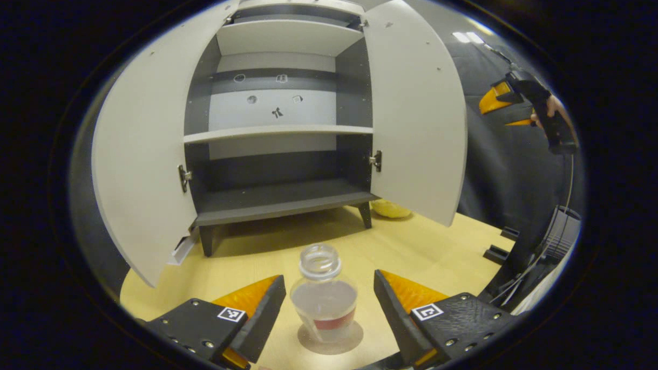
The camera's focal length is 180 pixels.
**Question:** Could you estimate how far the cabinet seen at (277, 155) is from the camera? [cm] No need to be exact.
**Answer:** ~61 cm

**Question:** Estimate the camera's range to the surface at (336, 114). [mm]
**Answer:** ~678 mm

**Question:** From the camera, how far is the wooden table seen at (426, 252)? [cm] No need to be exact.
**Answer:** ~38 cm

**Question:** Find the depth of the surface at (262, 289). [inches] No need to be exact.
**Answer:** ~4 in

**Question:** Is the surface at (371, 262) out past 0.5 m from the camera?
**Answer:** no

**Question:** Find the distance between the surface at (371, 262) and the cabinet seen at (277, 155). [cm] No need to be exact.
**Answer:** ~51 cm

